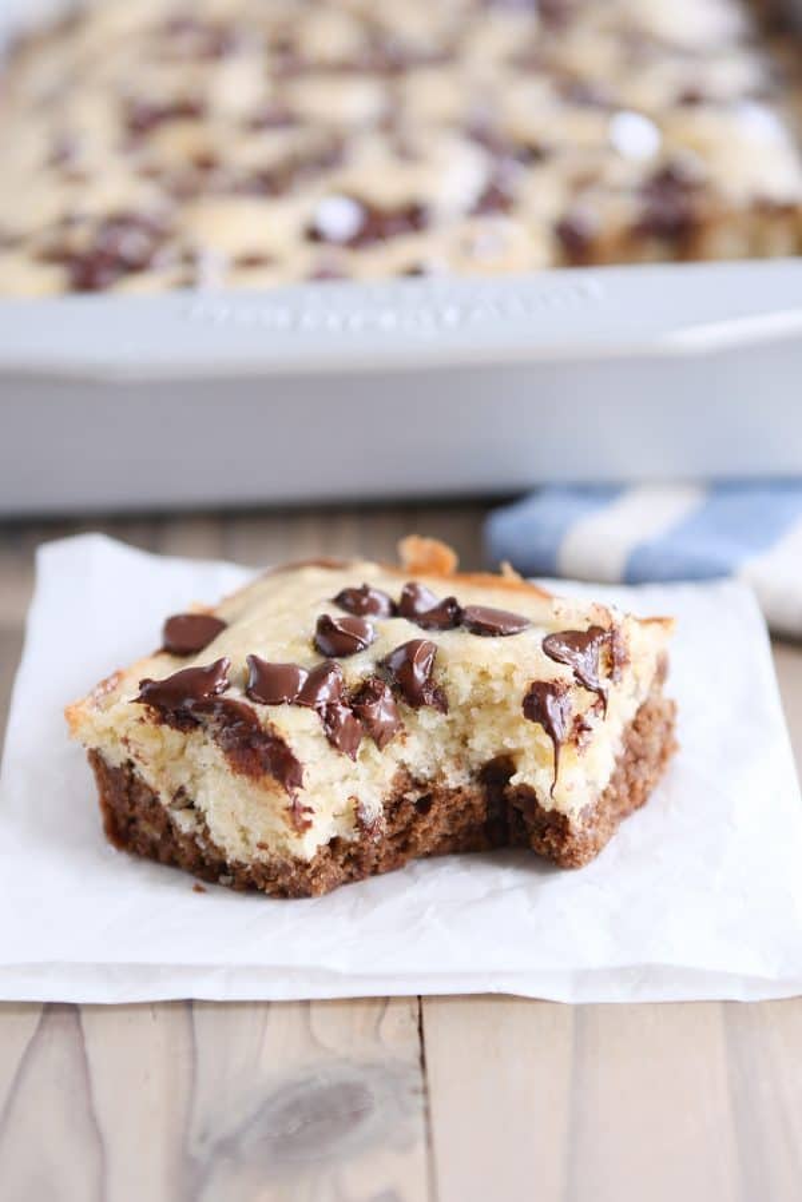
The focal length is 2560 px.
Q: Which is nearer to us in this shot, the brown brownie base at 403,823 or the point at 465,498? Answer in JSON.
A: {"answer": "brown brownie base at 403,823"}
Q: Which is nearer to us in this shot, the point at 753,131 or the point at 64,645? Answer in JSON.
A: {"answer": "point at 64,645"}
Q: Distance of the point at 778,607 from camera < 7 inches? Answer in JSON.
A: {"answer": false}
Q: how far is the brown brownie base at 403,823 from the point at 64,645 in real life
Measure in inches. Answer in JSON.
A: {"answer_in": 2.8}
